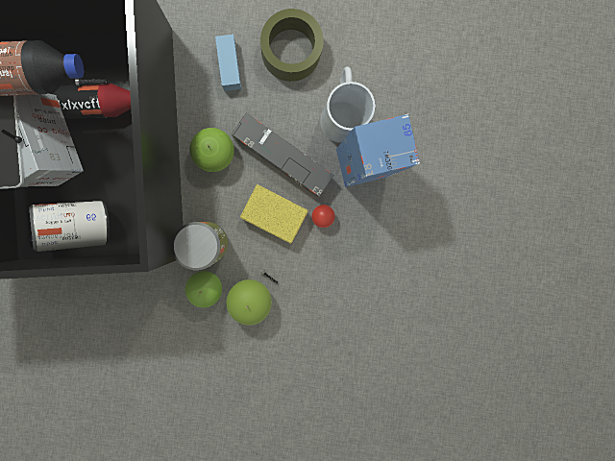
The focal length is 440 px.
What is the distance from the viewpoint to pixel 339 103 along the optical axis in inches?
30.75

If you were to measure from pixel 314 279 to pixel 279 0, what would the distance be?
494 millimetres

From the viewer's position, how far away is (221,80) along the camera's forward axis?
2.421 feet

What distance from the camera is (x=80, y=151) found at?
75.3 centimetres

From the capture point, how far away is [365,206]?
2.599ft

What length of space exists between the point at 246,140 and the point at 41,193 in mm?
372

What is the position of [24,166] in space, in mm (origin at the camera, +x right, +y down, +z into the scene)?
(-406, -91, 614)

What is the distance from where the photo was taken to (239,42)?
771mm

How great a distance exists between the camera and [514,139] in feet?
2.649

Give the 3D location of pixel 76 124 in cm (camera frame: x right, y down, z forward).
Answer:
(-40.3, -18.5, 75.2)

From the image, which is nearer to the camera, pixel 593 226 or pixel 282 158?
pixel 282 158

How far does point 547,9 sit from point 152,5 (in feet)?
2.206

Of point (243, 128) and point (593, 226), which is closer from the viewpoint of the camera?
point (243, 128)

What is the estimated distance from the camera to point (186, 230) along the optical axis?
2.177 feet

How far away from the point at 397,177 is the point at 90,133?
543 mm

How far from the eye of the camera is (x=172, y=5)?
761mm
